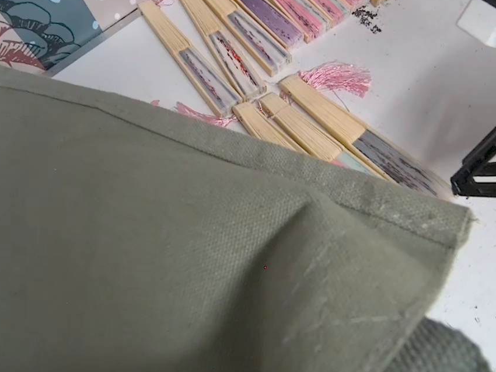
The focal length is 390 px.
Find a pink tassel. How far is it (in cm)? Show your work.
Position in the image: (336, 75)
Endpoints: (306, 71), (371, 83)
Size in pixels = √((371 − 306)² + (83 − 71)²) = 66 px
Real size ≈ 7.4 cm
Distance = focal length × real size / size in pixels = 390 × 7.4 / 66 = 43.7 cm
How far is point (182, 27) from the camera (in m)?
0.49
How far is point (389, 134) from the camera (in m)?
0.41
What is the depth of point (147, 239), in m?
0.12
